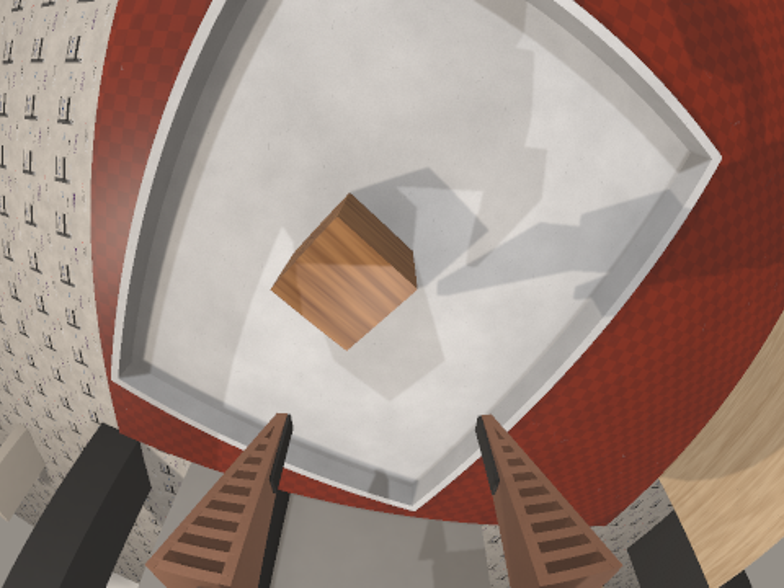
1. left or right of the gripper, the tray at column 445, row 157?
Right!
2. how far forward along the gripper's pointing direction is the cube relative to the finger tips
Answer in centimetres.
Approximately 3.1 centimeters.
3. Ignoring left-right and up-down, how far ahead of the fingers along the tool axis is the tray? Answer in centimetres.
It's 6.9 centimeters.
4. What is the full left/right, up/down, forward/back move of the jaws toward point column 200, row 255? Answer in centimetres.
9.8 centimeters to the left, 4.2 centimeters up and 7.5 centimeters forward in the hand's frame.
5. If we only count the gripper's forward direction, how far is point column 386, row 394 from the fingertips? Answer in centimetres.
Estimated 7.6 centimeters.
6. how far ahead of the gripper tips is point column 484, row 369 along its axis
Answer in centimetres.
7.4 centimeters from the fingertips.
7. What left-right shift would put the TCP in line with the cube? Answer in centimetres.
Best guess: 1.4 centimeters to the left.
